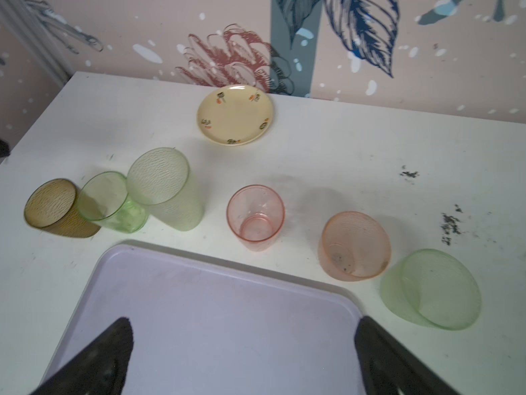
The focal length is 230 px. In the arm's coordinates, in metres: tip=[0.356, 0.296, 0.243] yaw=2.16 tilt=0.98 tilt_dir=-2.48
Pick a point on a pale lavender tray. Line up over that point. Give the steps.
Pale lavender tray: at (240, 337)
Where the gripper would land: (264, 334)
Error right in the image ≈ -0.031 m
Error up in the image ≈ -0.003 m
Image right, in the arm's axes = (cos(yaw), sin(yaw)) = (cos(2.16), sin(2.16)) = (-0.556, 0.831)
Image up, in the arm's axes = (-sin(yaw), cos(yaw)) = (-0.831, -0.556)
Move = error right * image right + error up * image up = -0.031 * (-0.556, 0.831) + (-0.003) * (-0.831, -0.556) = (0.020, -0.024) m
Target = tip + move = (0.356, 0.296) + (0.020, -0.024) = (0.376, 0.272) m
Length of the move = sqrt(0.020^2 + (-0.024)^2) = 0.031 m
Already lined up (within 0.02 m)? 0.031 >= 0.02, so no
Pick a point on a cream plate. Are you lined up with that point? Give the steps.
Cream plate: at (235, 111)
Where the gripper would land: (264, 334)
Error right in the image ≈ -0.045 m
Error up in the image ≈ 0.374 m
Image right, in the arm's axes = (cos(yaw), sin(yaw)) = (cos(2.16), sin(2.16)) = (-0.556, 0.831)
Image up, in the arm's axes = (-sin(yaw), cos(yaw)) = (-0.831, -0.556)
Move = error right * image right + error up * image up = -0.045 * (-0.556, 0.831) + 0.374 * (-0.831, -0.556) = (-0.286, -0.245) m
Target = tip + move = (0.356, 0.296) + (-0.286, -0.245) = (0.070, 0.051) m
Length of the move = sqrt((-0.286)^2 + (-0.245)^2) = 0.377 m
Lined up (within 0.02 m)? 0.377 >= 0.02, so no
